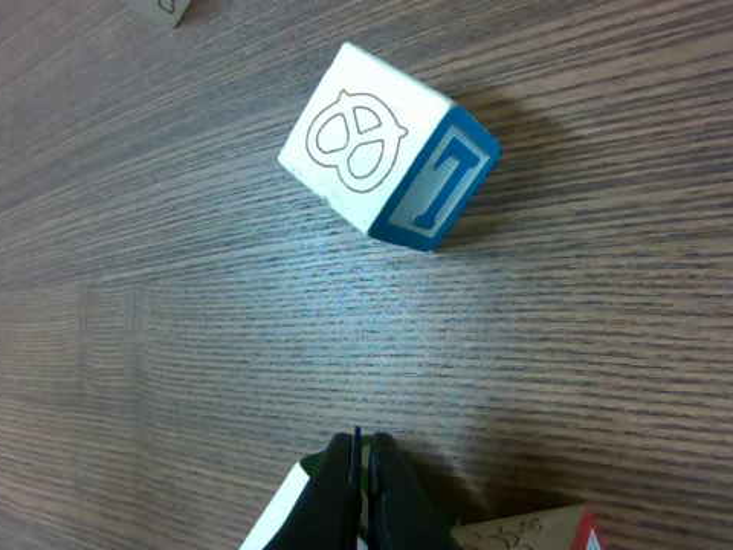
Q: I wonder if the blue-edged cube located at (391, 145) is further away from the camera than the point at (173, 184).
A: No.
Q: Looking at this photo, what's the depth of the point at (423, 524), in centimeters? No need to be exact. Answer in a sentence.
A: The range from the camera to the point at (423, 524) is 6 cm.
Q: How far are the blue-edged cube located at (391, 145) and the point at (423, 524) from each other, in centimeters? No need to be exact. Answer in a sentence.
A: The point at (423, 524) lies at a distance from the blue-edged cube located at (391, 145) of about 6 cm.
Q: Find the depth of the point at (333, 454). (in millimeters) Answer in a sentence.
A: The distance from the camera to the point at (333, 454) is 81 mm.
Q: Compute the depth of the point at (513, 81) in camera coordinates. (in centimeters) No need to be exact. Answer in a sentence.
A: In camera coordinates, the point at (513, 81) has a depth of 11 cm.
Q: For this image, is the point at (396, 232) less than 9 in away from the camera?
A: Yes.
